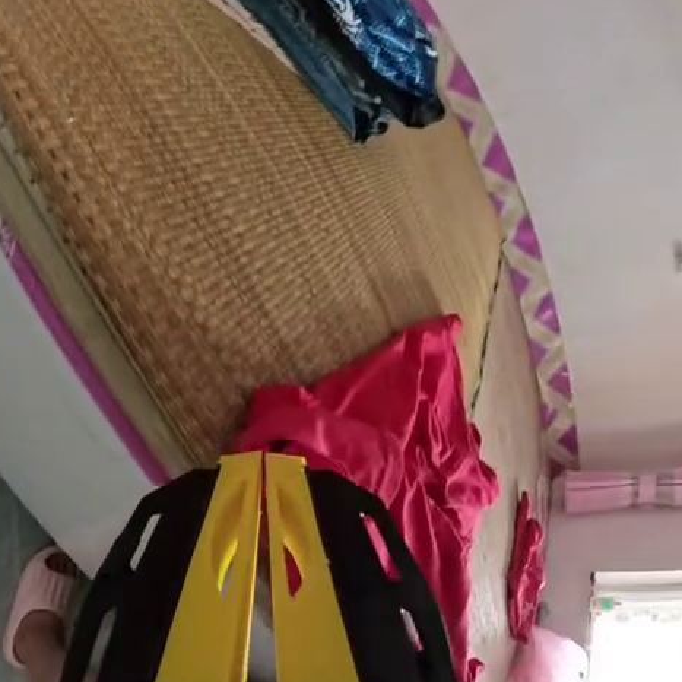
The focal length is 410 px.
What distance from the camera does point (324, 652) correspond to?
0.191 ft

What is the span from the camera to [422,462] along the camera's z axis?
490 millimetres

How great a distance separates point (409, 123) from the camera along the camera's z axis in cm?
52.8

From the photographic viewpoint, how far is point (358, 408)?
0.382 meters

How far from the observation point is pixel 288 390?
29.5 cm

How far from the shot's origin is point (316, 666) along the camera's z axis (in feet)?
0.181
